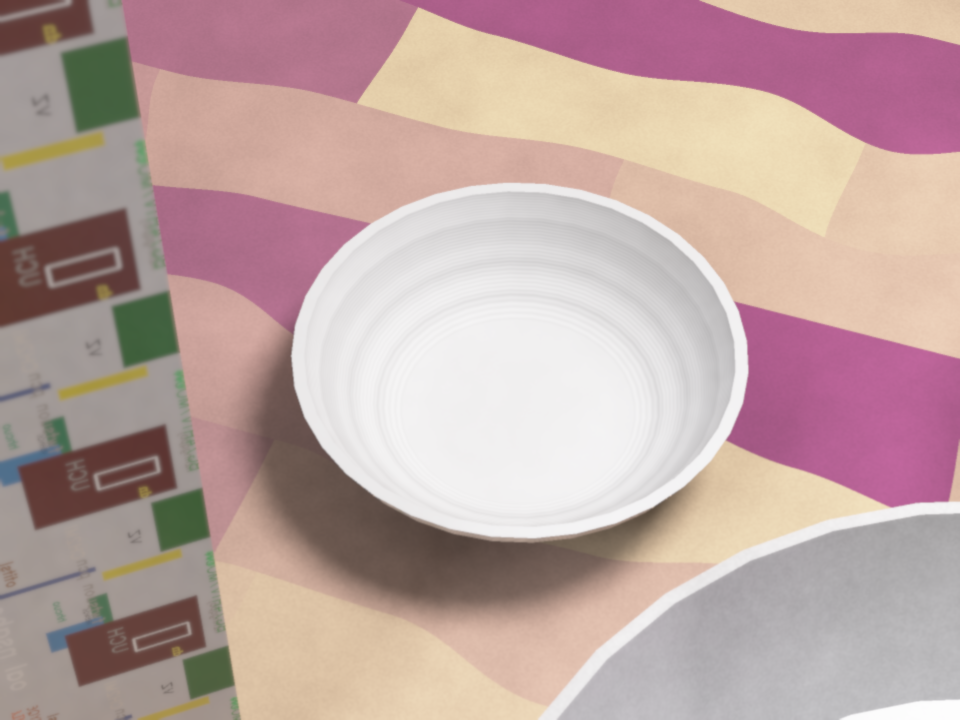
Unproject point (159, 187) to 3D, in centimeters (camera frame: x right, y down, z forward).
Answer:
(-8.9, -4.8, 59.1)

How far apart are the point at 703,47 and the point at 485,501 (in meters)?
0.179

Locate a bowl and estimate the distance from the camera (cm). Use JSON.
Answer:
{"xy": [519, 361], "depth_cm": 54.7}

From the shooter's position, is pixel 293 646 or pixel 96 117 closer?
pixel 96 117

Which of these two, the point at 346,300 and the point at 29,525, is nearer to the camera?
the point at 29,525

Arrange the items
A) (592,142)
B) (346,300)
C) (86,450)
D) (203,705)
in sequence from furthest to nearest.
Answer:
(592,142), (346,300), (203,705), (86,450)

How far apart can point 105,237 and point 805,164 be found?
312 mm

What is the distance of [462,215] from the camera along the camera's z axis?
1.813 feet

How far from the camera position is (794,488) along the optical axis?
1.731ft

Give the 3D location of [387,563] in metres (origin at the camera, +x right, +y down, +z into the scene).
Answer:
(-0.022, 0.049, 0.513)

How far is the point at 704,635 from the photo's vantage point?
0.460 m

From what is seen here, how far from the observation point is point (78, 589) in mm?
393

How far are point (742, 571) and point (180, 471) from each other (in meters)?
0.140

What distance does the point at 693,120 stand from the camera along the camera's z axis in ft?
1.996

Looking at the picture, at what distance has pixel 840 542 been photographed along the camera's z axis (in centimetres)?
46.7

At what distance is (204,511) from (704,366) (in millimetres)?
178

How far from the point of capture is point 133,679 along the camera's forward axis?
16.66 inches

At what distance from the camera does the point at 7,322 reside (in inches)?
13.10
